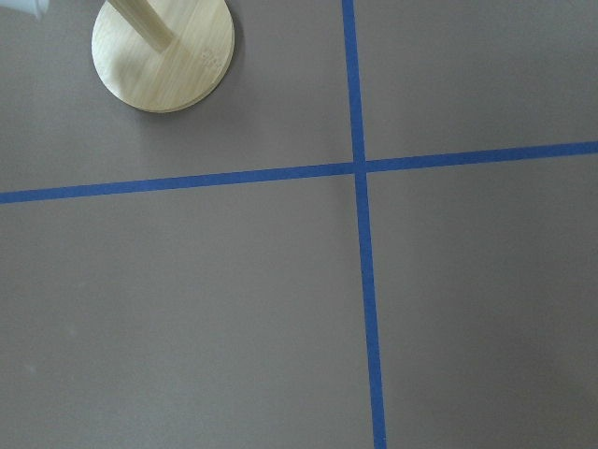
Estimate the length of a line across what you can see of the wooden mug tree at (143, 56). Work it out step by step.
Physical size: about 12.5 cm
Edges: (92, 56), (231, 56)
Size in pixels = 231 - 92 = 139 px
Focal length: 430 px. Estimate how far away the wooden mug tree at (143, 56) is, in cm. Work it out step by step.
Distance = focal length * physical size / size in pixels = 430 * 12.5 / 139 = 38.7 cm
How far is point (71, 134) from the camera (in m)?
0.40
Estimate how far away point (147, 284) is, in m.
0.39
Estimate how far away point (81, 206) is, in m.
0.39
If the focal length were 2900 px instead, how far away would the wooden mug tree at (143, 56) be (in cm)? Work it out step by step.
Distance = focal length * physical size / size in pixels = 2900 * 12.5 / 139 = 260.8 cm
